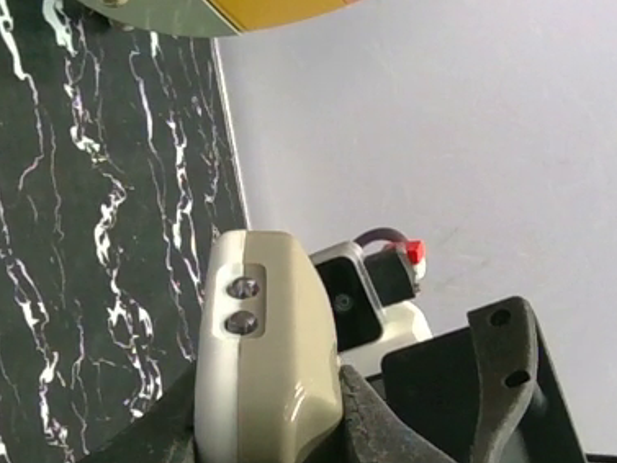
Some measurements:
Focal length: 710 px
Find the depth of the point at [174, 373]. 56 cm
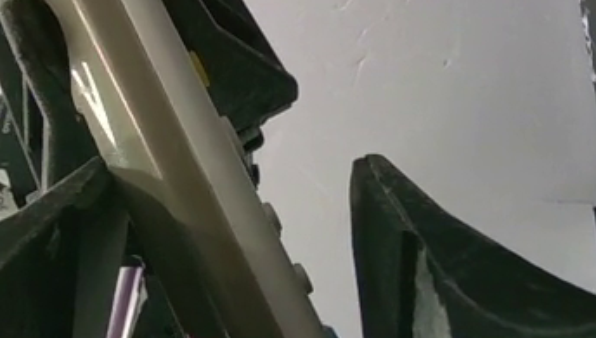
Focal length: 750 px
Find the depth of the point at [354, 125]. 74 cm
